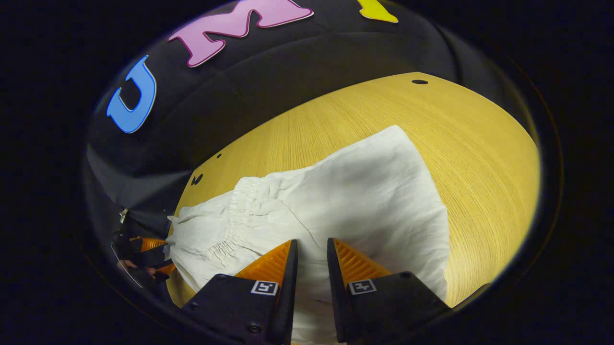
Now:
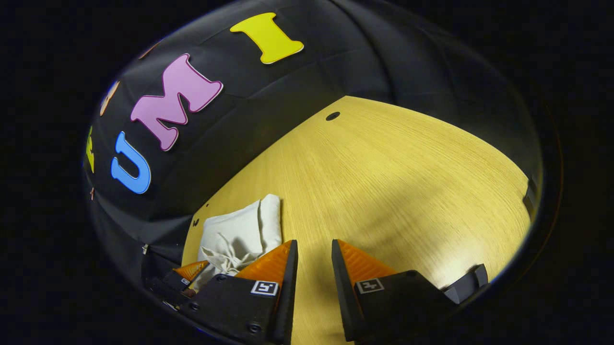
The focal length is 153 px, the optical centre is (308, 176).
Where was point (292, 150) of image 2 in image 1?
[386, 99]
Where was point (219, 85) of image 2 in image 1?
[309, 12]
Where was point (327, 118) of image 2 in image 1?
[413, 81]
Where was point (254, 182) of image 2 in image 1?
[329, 123]
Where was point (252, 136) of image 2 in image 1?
[321, 74]
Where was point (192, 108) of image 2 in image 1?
[261, 23]
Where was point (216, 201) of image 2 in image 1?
[239, 150]
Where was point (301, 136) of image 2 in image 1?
[389, 90]
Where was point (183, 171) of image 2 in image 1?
[204, 99]
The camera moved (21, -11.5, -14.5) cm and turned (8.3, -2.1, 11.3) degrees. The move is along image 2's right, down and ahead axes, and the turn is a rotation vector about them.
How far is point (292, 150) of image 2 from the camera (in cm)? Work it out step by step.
Same point in image 1: (386, 99)
Lens distortion: too large to triangulate
Depth by eye ≈ 46.4 cm
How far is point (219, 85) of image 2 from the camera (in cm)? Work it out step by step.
Same point in image 1: (309, 12)
Lens distortion: too large to triangulate
Depth by eye ≈ 36.6 cm
